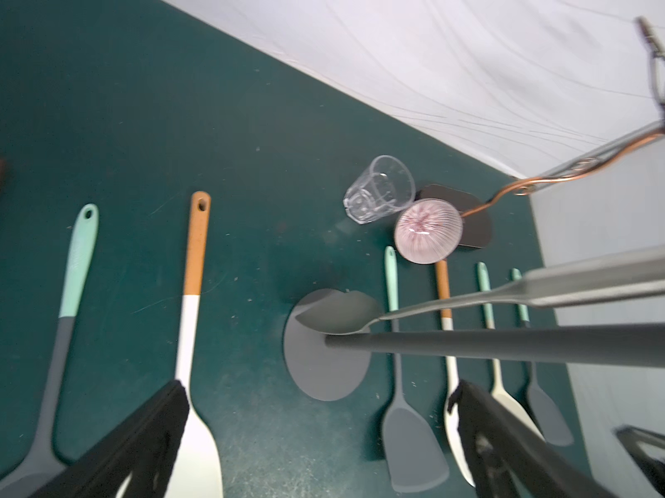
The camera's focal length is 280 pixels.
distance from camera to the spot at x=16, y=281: 26cm
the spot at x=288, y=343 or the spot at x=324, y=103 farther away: The spot at x=324, y=103
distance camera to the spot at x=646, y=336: 13cm
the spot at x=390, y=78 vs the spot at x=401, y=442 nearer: The spot at x=401, y=442
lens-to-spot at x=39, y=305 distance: 26cm
